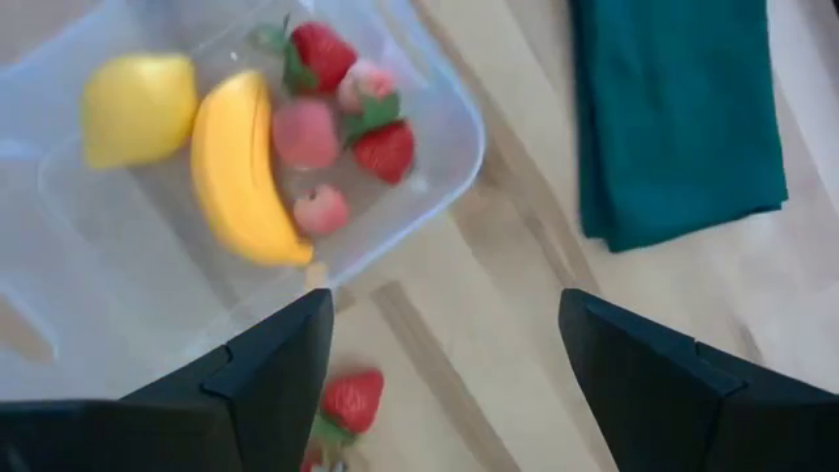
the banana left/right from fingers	9 cm left
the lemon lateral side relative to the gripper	left
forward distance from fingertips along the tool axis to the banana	10 cm
